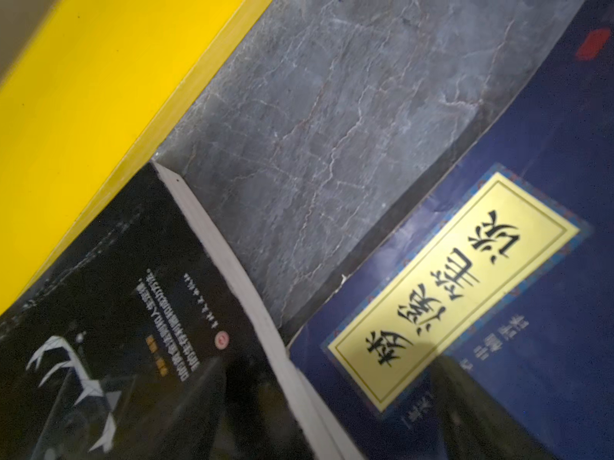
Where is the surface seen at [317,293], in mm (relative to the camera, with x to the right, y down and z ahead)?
(6, 27, 120)

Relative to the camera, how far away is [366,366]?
101 millimetres

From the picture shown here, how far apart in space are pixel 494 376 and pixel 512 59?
11.8cm

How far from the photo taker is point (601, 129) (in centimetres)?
8.0

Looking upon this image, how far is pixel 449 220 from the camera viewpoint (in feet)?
0.311

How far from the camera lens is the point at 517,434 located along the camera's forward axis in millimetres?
58

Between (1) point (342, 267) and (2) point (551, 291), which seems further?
(1) point (342, 267)

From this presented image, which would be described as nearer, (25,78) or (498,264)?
(498,264)

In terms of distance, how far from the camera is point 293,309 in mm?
123

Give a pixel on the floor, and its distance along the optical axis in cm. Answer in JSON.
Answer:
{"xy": [330, 120], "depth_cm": 12.4}

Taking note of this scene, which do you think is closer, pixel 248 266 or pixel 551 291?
pixel 551 291

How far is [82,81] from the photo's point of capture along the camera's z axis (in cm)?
15.9

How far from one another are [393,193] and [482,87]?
56 mm

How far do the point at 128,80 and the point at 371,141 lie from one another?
0.138 metres

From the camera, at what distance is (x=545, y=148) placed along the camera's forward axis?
0.086m

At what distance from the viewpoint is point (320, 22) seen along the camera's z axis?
0.424 feet

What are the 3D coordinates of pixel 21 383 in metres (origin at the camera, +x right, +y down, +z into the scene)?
(-0.134, 0.068, 0.134)

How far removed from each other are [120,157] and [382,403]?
170 millimetres

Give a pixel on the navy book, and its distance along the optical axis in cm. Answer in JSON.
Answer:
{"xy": [590, 239], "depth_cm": 7.8}
